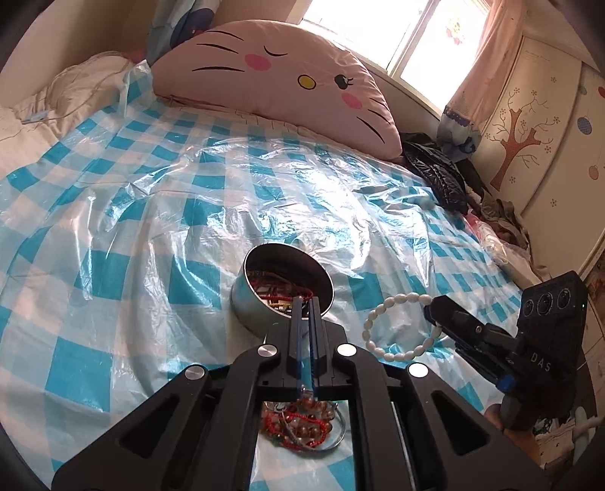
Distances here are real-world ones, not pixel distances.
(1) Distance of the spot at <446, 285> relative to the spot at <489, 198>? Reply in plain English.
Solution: Just about 1.080 metres.
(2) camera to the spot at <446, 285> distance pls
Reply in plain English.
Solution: I'd say 0.392 metres.
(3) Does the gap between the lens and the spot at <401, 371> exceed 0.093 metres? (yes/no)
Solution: No
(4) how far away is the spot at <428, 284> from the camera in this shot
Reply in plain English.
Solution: Depth: 0.366 metres.
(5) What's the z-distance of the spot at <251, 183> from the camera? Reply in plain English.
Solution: 0.427 metres from the camera.
